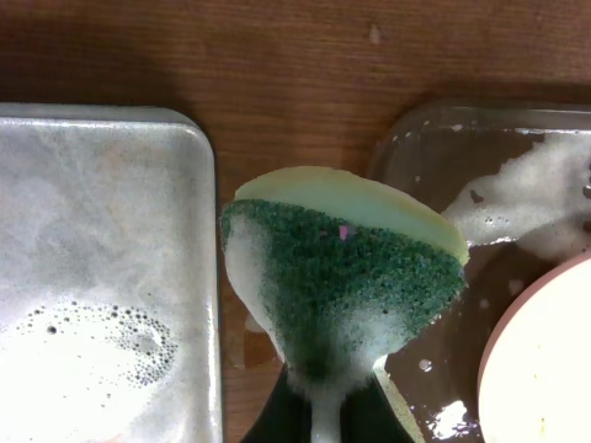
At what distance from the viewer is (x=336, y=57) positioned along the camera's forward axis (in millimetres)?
216

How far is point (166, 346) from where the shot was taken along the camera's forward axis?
251 mm

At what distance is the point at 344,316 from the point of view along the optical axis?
0.247 feet

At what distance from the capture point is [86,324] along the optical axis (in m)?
0.247

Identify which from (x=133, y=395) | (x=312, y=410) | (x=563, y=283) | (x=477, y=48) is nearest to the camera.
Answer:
(x=312, y=410)

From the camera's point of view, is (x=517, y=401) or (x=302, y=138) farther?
(x=517, y=401)

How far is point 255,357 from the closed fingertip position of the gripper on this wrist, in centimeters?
17.4

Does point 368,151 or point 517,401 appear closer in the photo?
point 368,151

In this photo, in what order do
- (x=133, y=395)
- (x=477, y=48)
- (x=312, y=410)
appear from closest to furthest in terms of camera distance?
(x=312, y=410)
(x=477, y=48)
(x=133, y=395)

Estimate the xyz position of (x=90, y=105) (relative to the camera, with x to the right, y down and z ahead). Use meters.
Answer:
(-0.108, -0.062, 0.220)

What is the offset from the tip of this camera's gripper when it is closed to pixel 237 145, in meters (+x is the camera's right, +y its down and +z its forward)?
(-0.040, -0.076, 0.132)

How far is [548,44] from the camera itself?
0.699 feet

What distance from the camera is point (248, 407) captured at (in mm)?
267

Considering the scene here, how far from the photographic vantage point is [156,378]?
0.256 metres

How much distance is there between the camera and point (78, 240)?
235 millimetres

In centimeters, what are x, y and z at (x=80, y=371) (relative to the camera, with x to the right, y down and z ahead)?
(-13.0, 9.1, 25.4)

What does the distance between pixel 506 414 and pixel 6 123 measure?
0.352 meters

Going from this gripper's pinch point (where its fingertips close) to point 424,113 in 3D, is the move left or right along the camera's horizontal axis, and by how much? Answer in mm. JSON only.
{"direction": "right", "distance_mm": 64}

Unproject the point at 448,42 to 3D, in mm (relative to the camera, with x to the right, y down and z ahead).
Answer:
(85, -99, 213)

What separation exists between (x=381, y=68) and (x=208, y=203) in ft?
0.400

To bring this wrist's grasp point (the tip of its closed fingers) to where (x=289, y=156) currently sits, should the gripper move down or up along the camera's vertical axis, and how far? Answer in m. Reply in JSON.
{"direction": "up", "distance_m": 0.070}

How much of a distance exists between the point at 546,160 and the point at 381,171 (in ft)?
0.328

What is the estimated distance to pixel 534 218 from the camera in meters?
0.232

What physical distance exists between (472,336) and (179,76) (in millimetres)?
235

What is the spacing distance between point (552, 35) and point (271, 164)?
0.175 meters

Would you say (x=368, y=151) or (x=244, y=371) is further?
(x=244, y=371)

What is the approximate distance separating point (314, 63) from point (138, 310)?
0.575ft
